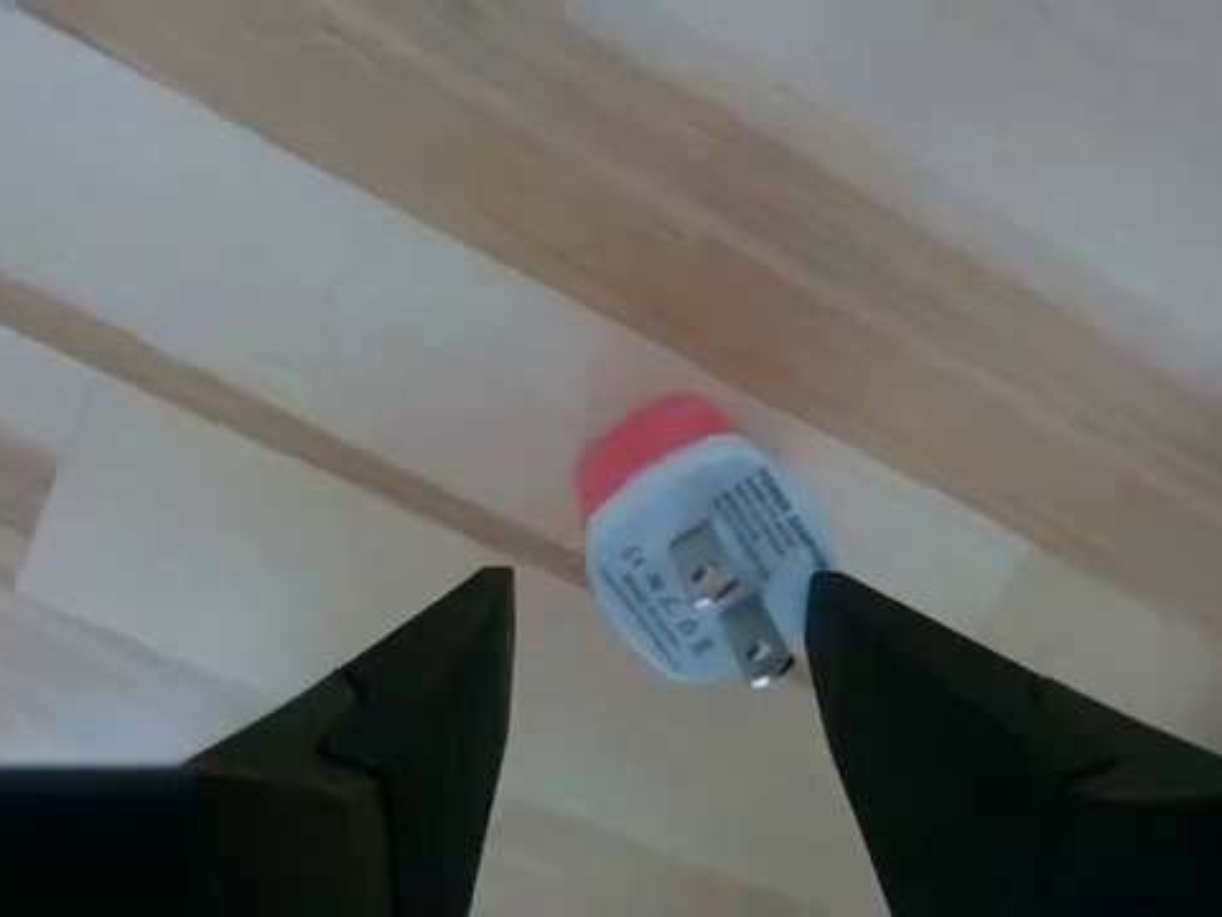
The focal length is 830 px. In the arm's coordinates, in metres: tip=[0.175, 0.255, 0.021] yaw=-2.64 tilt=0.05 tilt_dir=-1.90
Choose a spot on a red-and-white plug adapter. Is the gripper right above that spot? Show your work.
Red-and-white plug adapter: at (701, 561)
Going straight down, the gripper lands at: (666, 597)
Offset right in the image ≈ 0.005 m
Offset up in the image ≈ 0.005 m
Image right, in the arm's axes = (cos(yaw), sin(yaw)) = (cos(-2.64), sin(-2.64)) = (-0.877, -0.481)
Image up, in the arm's axes = (-sin(yaw), cos(yaw)) = (0.481, -0.877)
Move = offset right × image right + offset up × image up = 0.005 × (-0.877, -0.481) + 0.005 × (0.481, -0.877) = (-0.002, -0.007) m
New position = tip + move = (0.175, 0.255) + (-0.002, -0.007) = (0.173, 0.248) m
Distance to move = √((-0.002)² + (-0.007)²) = 0.007 m
Lined up (within 0.02 m)? 0.007 < 0.02, so yes
